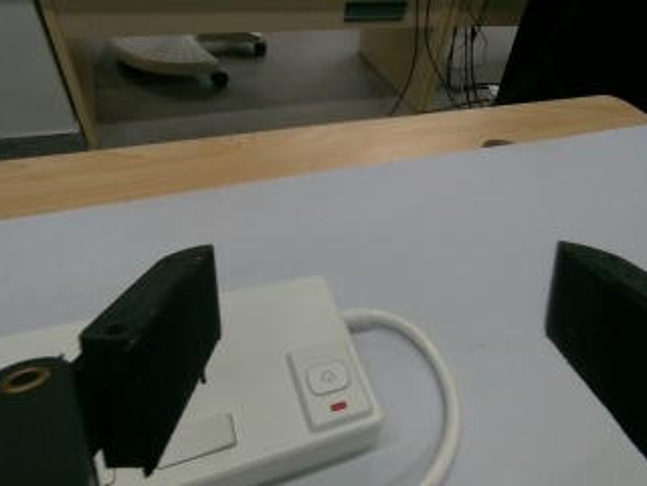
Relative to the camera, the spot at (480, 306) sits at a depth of 265 mm.
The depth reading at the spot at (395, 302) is 262 mm.
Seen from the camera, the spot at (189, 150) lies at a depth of 381 mm.
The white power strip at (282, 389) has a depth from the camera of 191 mm.
